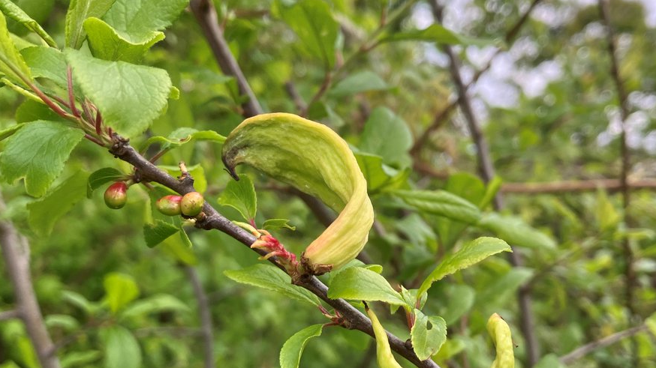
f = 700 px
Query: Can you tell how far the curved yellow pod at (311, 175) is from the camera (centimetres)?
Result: approximately 13 centimetres
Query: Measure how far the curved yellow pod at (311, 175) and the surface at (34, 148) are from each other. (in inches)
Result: approximately 2 inches
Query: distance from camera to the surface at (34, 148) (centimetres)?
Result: approximately 11 centimetres
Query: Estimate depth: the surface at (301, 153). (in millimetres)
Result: approximately 125 millimetres
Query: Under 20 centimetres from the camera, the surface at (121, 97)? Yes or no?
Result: yes
